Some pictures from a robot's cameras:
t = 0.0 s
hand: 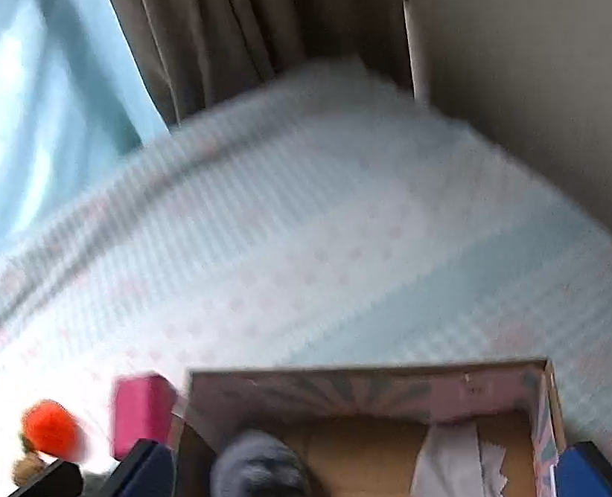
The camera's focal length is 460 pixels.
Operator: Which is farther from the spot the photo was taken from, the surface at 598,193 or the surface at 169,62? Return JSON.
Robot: {"estimate": "surface at 169,62"}
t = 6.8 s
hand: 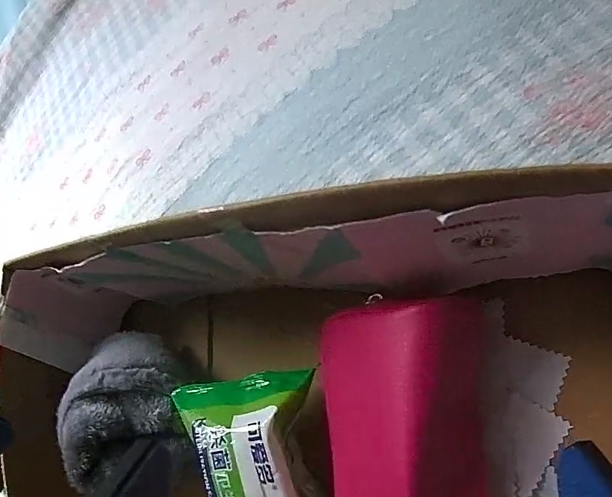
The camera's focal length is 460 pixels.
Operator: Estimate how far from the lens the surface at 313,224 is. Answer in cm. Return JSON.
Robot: {"estimate_cm": 13.8}
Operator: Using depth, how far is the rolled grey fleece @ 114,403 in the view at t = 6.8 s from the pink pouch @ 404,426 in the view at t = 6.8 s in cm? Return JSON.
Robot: {"estimate_cm": 14.9}
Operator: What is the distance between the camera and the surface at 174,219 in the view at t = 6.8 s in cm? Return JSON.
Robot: {"estimate_cm": 15.2}
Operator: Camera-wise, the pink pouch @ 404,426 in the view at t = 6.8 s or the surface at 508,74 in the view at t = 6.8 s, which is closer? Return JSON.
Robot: {"estimate": "pink pouch @ 404,426 in the view at t = 6.8 s"}
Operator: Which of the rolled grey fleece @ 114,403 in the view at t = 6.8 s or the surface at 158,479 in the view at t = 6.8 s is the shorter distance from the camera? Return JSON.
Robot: {"estimate": "surface at 158,479 in the view at t = 6.8 s"}
